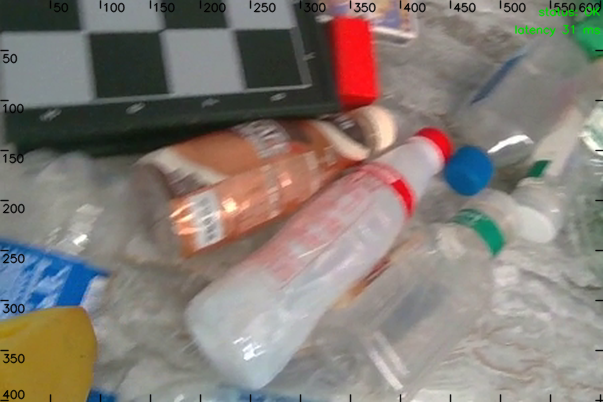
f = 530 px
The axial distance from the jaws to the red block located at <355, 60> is 0.275 meters.
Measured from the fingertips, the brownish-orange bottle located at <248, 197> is 0.181 meters away.
